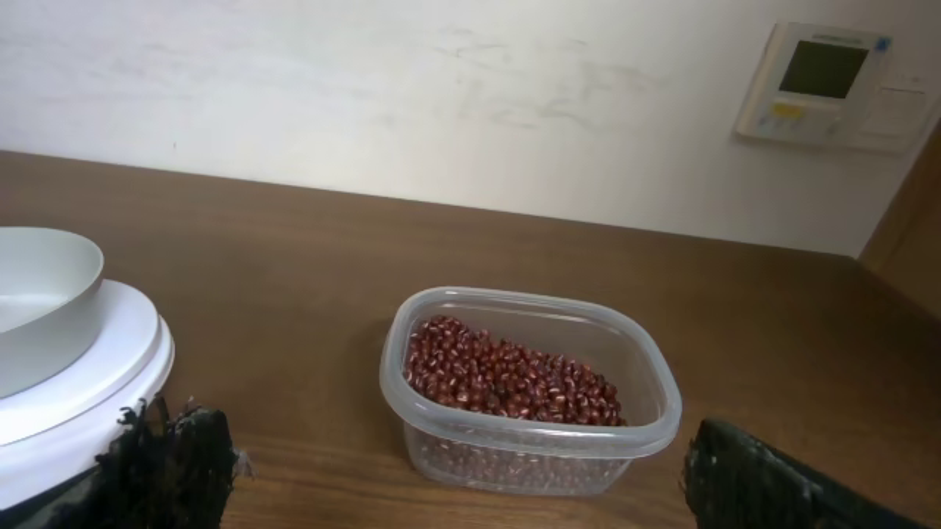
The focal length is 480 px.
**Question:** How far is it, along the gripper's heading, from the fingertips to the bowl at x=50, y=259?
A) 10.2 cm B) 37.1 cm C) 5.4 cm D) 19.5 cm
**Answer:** D

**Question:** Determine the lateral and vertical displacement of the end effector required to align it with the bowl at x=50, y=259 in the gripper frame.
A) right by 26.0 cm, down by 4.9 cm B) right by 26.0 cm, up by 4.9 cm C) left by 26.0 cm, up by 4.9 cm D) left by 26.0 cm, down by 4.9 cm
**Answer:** D

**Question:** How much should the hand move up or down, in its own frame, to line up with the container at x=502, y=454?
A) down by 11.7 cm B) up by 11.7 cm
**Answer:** A

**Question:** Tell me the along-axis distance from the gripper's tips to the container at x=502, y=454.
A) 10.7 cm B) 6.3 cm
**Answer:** A

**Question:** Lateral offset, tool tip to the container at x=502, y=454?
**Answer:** right by 1.7 cm

